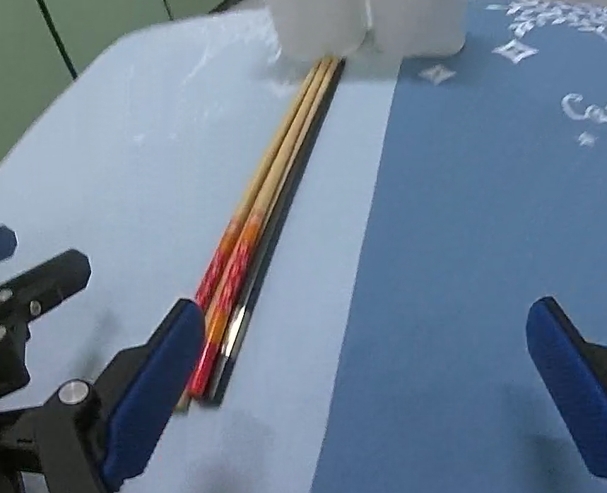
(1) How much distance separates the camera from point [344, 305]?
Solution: 170 mm
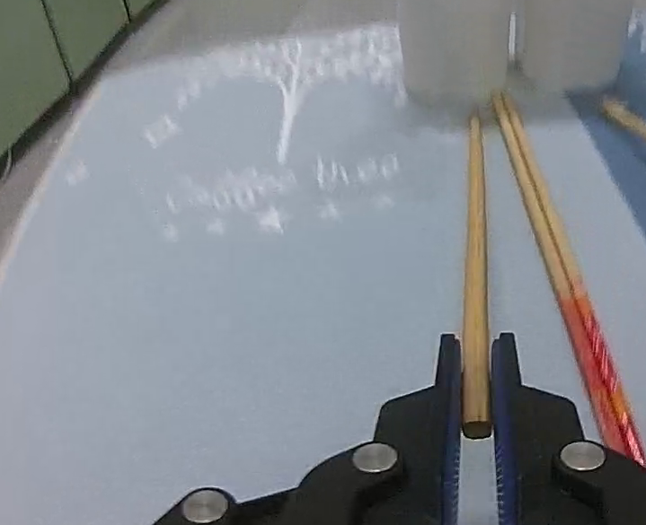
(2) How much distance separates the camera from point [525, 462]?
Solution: 78 mm
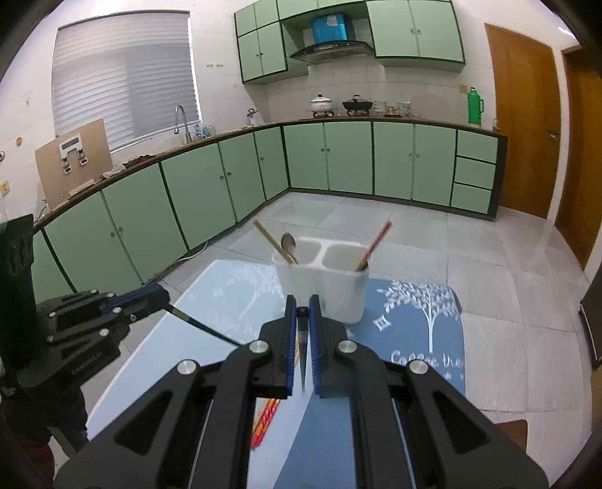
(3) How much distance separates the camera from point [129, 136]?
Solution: 1328 mm
